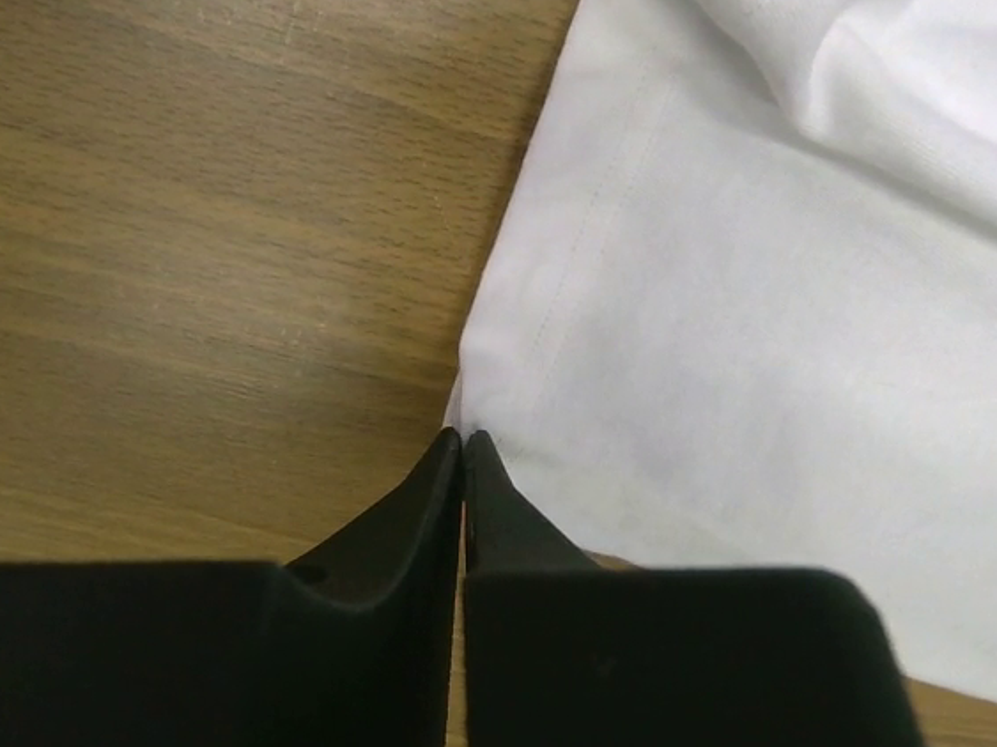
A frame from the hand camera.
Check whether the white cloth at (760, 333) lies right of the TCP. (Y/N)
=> Y.
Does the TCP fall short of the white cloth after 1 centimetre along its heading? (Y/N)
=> Y.
